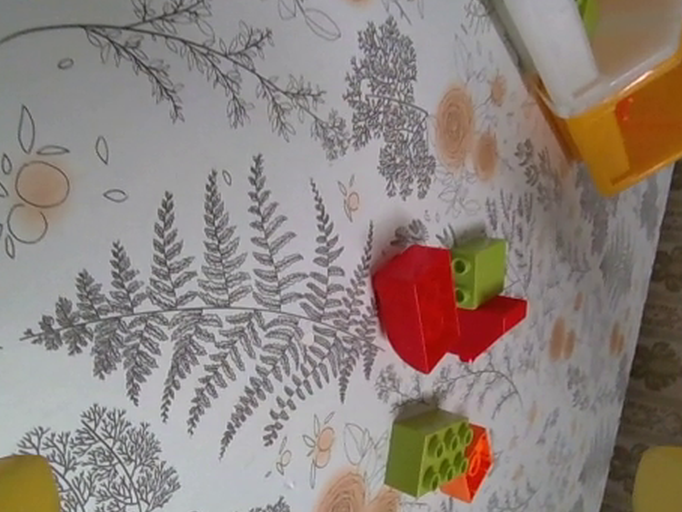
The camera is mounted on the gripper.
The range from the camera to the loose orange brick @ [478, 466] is 33.7 centimeters.
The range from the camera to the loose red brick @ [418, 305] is 24.3 centimeters.
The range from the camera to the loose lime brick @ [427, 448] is 28.3 centimeters.
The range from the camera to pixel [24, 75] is 13.3 centimeters.
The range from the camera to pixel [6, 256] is 13.5 centimeters.
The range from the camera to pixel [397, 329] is 25.6 centimeters.
